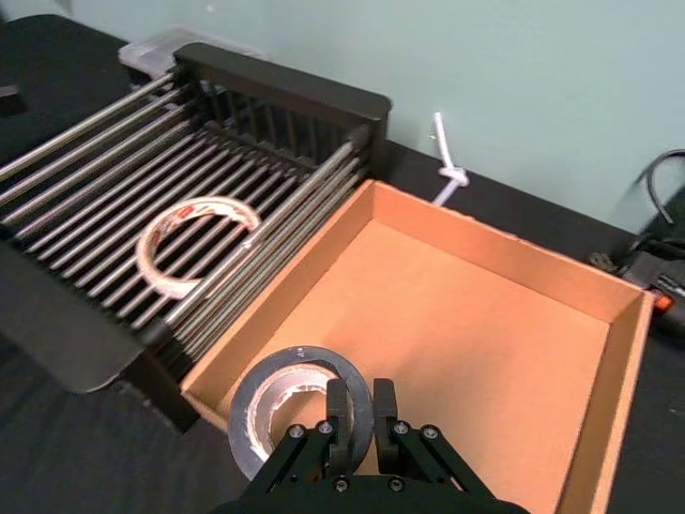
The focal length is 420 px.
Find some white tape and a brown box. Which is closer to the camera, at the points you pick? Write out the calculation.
White tape: at (203, 206), depth: about 34.0 cm
Brown box: at (507, 343), depth: about 27.3 cm
Comparison: 27.3 < 34.0
Answer: brown box
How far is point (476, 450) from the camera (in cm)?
23.3
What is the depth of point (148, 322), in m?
0.286
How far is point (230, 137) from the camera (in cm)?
40.6
